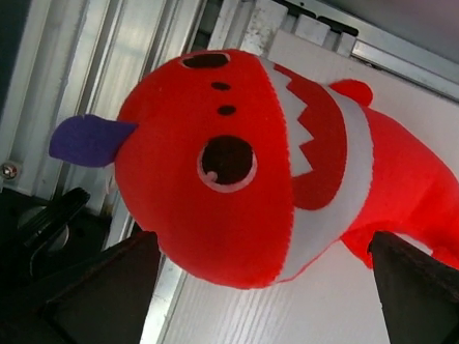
Which side of the purple fin is its near side to the gripper, right or left, as the camera sees it?
(A) left
(B) right
B
From the wrist camera's view, which side of the purple fin faces away from the gripper: right or left?
(A) right
(B) left
B
